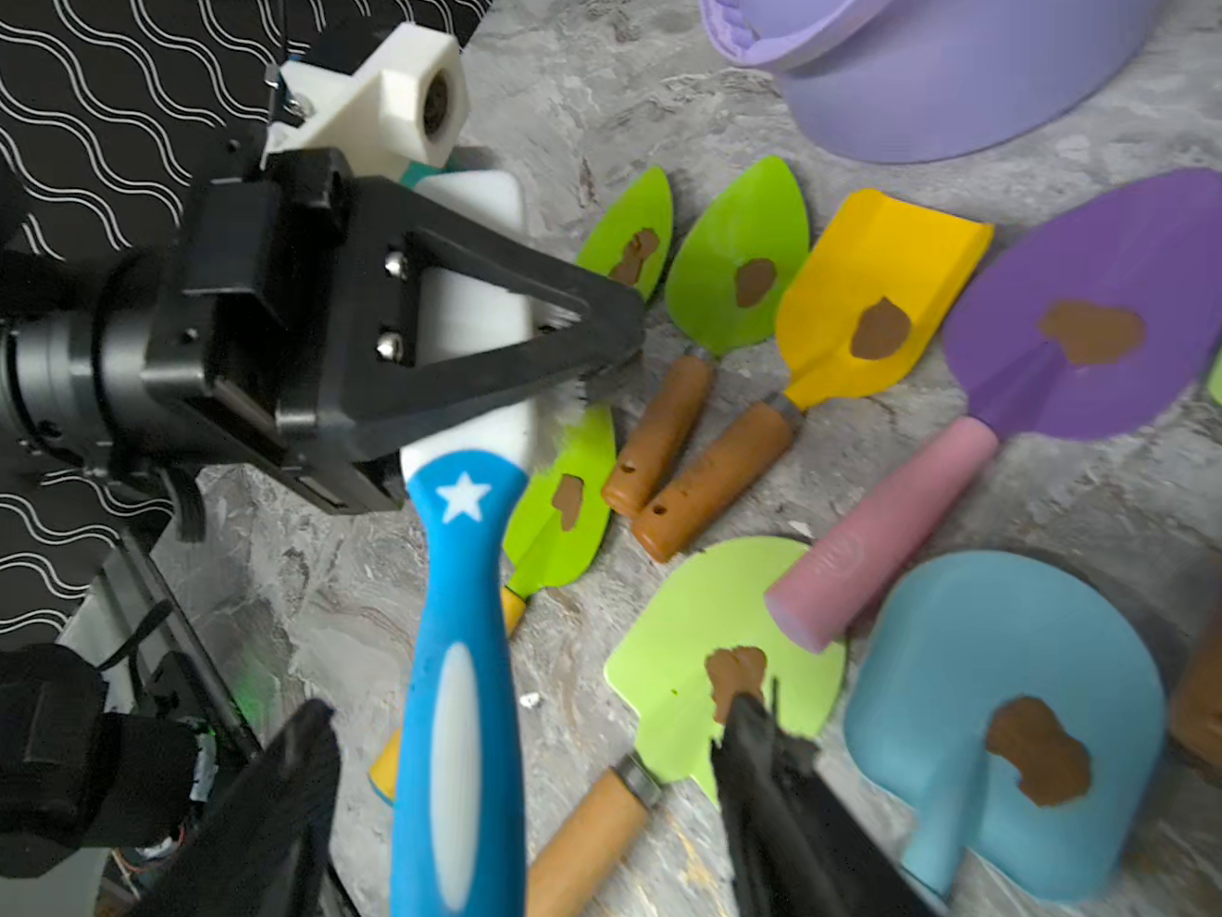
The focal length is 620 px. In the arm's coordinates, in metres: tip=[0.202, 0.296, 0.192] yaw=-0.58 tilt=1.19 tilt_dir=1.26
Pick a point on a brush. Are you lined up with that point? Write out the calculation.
Brush: at (466, 658)
Going straight down, the gripper lands at: (818, 822)
Error right in the picture ≈ -0.017 m
Error up in the picture ≈ 0.014 m
Picture right, in the arm's axes = (cos(yaw), sin(yaw)) = (cos(-0.58), sin(-0.58)) = (0.836, -0.548)
Picture up, in the arm's axes = (-sin(yaw), cos(yaw)) = (0.548, 0.836)
Move = error right · picture right + error up · picture up = -0.017 · (0.836, -0.548) + 0.014 · (0.548, 0.836) = (-0.007, 0.021) m
Goal = tip + move = (0.202, 0.296) + (-0.007, 0.021) = (0.195, 0.317) m
Length of the move = √((-0.007)² + 0.021²) = 0.022 m
Lined up (within 0.02 m)? 0.022 ≥ 0.02, so no
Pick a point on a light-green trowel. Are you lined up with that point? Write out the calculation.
Light-green trowel: at (678, 648)
Going straight down, the gripper lands at: (818, 822)
Error right in the picture ≈ -0.039 m
Error up in the picture ≈ 0.057 m
Picture right, in the arm's axes = (cos(yaw), sin(yaw)) = (cos(-0.58), sin(-0.58)) = (0.836, -0.548)
Picture up, in the arm's axes = (-sin(yaw), cos(yaw)) = (0.548, 0.836)
Move = error right · picture right + error up · picture up = -0.039 · (0.836, -0.548) + 0.057 · (0.548, 0.836) = (-0.001, 0.069) m
Goal = tip + move = (0.202, 0.296) + (-0.001, 0.069) = (0.201, 0.365) m
Length of the move = √((-0.001)² + 0.069²) = 0.069 m
Lined up (within 0.02 m)? 0.069 ≥ 0.02, so no
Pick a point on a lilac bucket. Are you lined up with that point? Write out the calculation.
Lilac bucket: at (966, 32)
Going straight down, the gripper lands at: (818, 822)
Error right in the picture ≈ 0.133 m
Error up in the picture ≈ 0.227 m
Picture right, in the arm's axes = (cos(yaw), sin(yaw)) = (cos(-0.58), sin(-0.58)) = (0.836, -0.548)
Picture up, in the arm's axes = (-sin(yaw), cos(yaw)) = (0.548, 0.836)
Move = error right · picture right + error up · picture up = 0.133 · (0.836, -0.548) + 0.227 · (0.548, 0.836) = (0.236, 0.117) m
Goal = tip + move = (0.202, 0.296) + (0.236, 0.117) = (0.438, 0.413) m
Length of the move = √(0.236² + 0.117²) = 0.263 m
Lined up (within 0.02 m)? 0.263 ≥ 0.02, so no
